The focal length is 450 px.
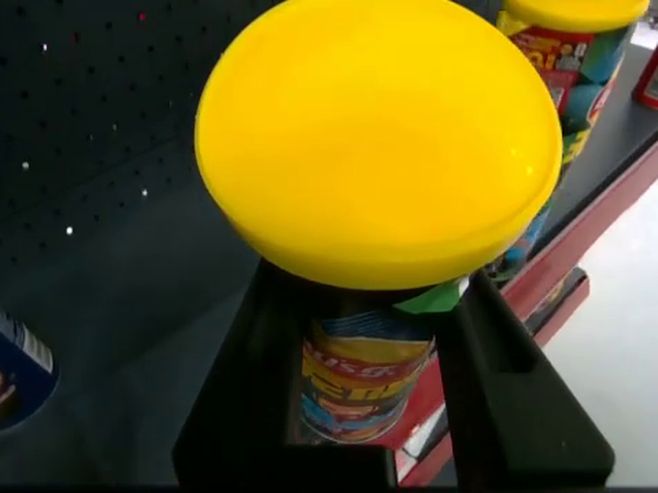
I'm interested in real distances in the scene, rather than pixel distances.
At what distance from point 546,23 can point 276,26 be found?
0.203 m

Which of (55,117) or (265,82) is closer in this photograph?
(265,82)

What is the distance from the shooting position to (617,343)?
134.3cm

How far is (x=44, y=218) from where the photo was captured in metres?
0.372

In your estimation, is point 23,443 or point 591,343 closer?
point 23,443

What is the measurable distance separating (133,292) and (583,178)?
416mm

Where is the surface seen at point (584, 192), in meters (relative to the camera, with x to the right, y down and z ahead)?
(0.237, -0.050, 0.406)

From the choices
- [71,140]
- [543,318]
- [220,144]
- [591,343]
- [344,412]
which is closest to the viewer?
[220,144]

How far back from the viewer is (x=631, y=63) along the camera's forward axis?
0.577m

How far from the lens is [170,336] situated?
327 mm

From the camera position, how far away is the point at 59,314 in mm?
346

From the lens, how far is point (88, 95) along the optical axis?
1.149ft

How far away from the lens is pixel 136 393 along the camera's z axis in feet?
0.976

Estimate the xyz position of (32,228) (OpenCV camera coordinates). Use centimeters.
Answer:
(-24.4, -1.5, 36.9)

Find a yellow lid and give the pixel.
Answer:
(376, 130)

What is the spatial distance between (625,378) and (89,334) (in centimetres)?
145.8

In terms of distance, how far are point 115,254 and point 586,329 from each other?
4.766ft

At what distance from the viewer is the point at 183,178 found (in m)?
0.444
